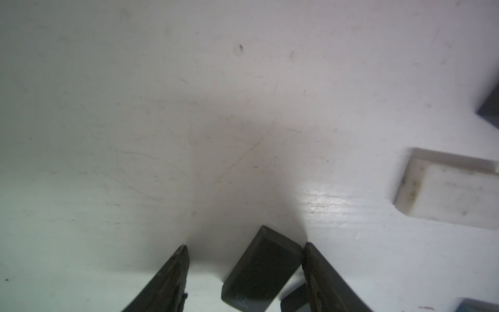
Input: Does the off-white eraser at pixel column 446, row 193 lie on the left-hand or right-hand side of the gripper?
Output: right
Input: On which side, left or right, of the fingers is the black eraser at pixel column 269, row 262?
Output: right
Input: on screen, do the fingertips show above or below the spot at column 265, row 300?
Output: above
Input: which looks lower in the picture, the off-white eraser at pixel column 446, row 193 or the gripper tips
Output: the gripper tips
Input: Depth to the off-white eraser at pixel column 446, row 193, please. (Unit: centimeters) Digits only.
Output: 7.5
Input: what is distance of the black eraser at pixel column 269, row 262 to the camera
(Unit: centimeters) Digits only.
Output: 8.8
